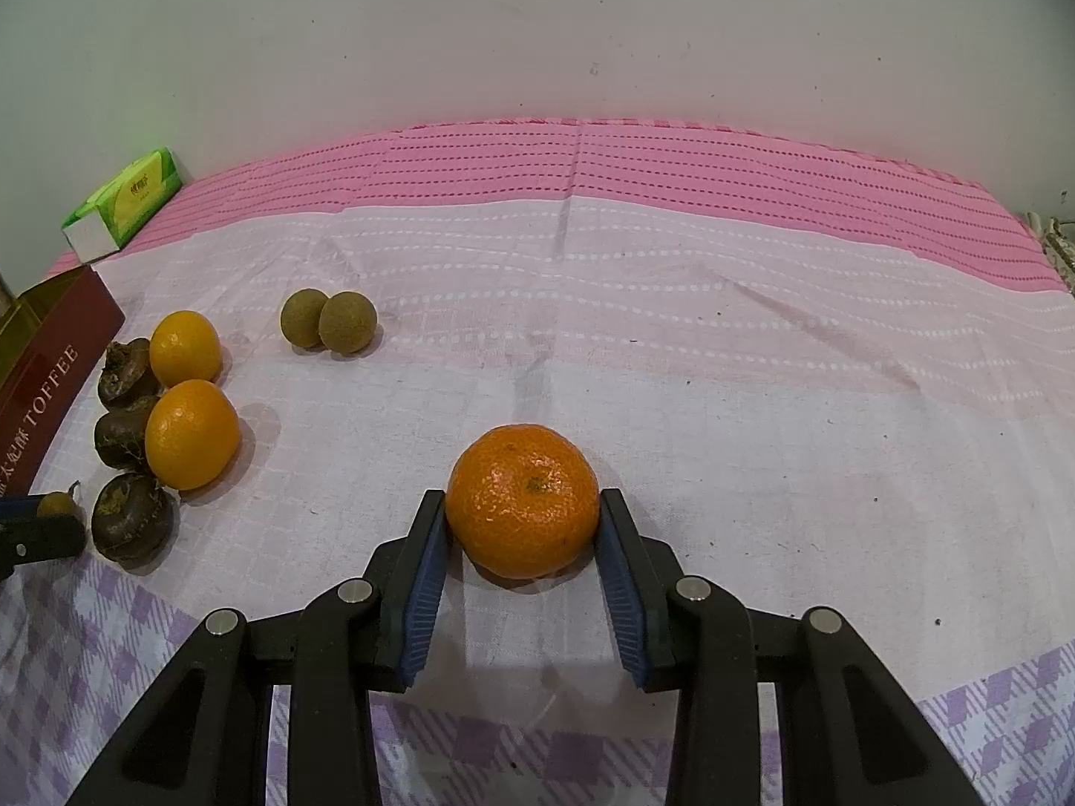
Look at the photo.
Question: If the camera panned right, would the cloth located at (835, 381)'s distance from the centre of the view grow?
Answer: no

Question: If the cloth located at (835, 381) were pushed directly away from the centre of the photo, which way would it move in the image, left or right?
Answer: right

